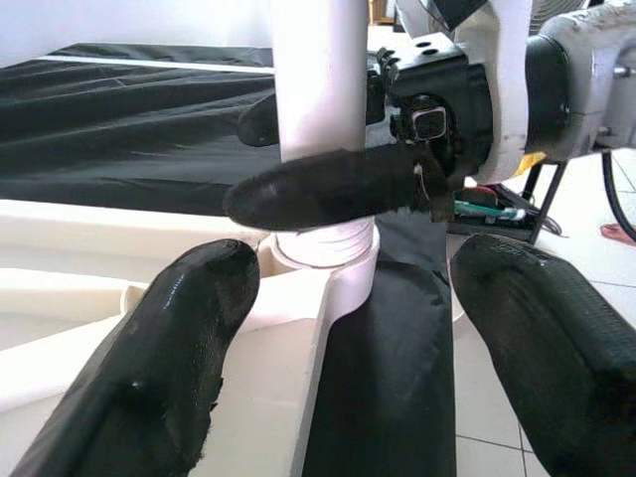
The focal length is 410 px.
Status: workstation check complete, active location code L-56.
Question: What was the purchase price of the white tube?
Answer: Cannot be determined from the photo

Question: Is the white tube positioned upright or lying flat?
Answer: Upright

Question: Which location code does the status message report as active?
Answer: The status message reports L-56 as the active location code.

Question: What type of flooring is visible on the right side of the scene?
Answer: The floor on the right is covered with light-coloured tiles.

Question: Could you estimate how far the point at (324, 243) is from the camera in centimeters? Leave out the unit.
Answer: 19.2

